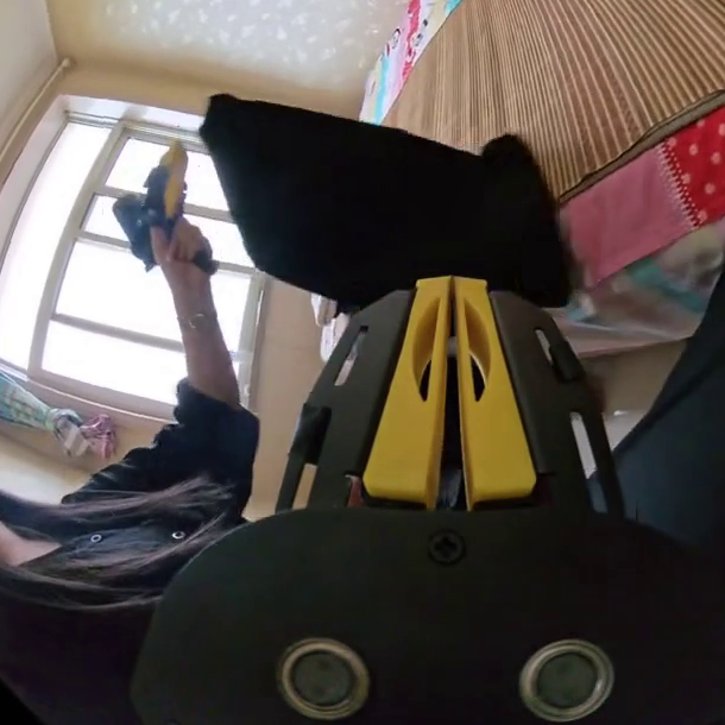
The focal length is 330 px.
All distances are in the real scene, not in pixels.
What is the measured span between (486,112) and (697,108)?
0.370 meters

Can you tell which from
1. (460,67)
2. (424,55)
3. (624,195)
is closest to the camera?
(624,195)

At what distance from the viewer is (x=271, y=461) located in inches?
73.57

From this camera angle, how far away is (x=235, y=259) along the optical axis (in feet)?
6.481

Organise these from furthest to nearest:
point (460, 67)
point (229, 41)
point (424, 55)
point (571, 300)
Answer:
point (229, 41) → point (424, 55) → point (460, 67) → point (571, 300)

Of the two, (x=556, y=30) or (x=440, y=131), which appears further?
(x=440, y=131)

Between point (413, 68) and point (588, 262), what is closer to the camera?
point (588, 262)

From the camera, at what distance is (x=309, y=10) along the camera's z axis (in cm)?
110.6

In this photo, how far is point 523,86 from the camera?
315 mm

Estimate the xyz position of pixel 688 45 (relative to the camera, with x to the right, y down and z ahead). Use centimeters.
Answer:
(24.2, -24.0, 9.0)

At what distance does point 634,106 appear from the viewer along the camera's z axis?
0.520ft

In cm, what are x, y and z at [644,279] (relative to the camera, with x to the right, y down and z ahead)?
(24.4, -6.3, 21.5)

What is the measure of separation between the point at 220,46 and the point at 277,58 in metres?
0.398

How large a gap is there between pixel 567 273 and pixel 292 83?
88.56 inches

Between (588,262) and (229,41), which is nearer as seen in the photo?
(588,262)

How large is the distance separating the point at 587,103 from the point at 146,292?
7.344 ft

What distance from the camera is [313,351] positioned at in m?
1.920

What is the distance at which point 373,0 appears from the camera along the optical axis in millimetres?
1001

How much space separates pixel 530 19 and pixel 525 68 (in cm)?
11.1

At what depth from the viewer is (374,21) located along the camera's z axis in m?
1.125

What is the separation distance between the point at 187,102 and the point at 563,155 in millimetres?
2465

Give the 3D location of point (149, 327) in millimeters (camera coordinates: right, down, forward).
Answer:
(-1281, -146, 1828)

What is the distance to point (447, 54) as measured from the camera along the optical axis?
56.2cm
